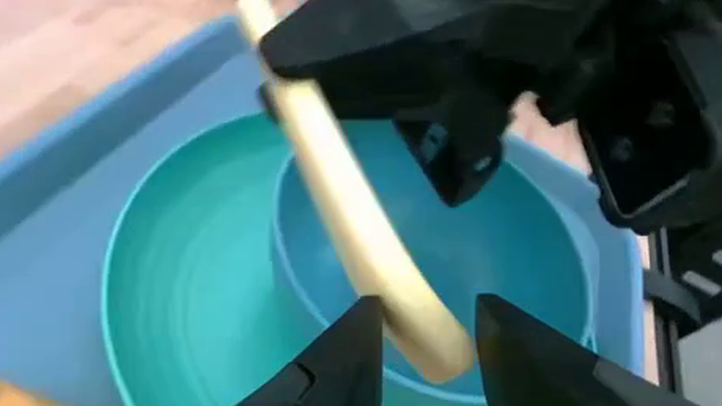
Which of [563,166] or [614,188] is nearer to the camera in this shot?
[614,188]

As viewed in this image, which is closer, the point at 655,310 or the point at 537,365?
the point at 537,365

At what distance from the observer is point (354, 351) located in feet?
0.255

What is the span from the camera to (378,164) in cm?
26.8

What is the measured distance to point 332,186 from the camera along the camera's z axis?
11.7 cm

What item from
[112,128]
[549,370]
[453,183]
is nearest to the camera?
[549,370]

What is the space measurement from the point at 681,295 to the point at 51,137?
42.6 centimetres

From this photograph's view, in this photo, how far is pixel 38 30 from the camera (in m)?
0.343

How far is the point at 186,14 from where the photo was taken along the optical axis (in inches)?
16.03

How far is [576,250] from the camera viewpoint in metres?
0.243

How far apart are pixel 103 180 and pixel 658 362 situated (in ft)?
1.204

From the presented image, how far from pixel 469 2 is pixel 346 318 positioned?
0.276 feet

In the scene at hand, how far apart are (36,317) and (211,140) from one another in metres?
0.118

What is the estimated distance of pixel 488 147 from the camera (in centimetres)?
18.7

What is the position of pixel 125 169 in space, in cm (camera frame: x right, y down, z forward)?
(-13.3, -1.9, 29.1)

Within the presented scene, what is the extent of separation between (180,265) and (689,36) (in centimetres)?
22.4

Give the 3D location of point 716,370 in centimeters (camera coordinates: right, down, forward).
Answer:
(115.3, 54.3, 158.1)

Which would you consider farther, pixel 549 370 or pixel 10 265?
pixel 10 265

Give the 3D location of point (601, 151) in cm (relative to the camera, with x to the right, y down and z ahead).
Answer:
(7.7, -1.6, 16.0)

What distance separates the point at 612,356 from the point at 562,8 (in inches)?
9.93

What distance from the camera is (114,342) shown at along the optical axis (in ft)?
0.645

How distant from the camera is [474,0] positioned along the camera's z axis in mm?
127

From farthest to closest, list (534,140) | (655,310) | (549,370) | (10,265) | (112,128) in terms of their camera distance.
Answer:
(534,140) → (655,310) → (112,128) → (10,265) → (549,370)
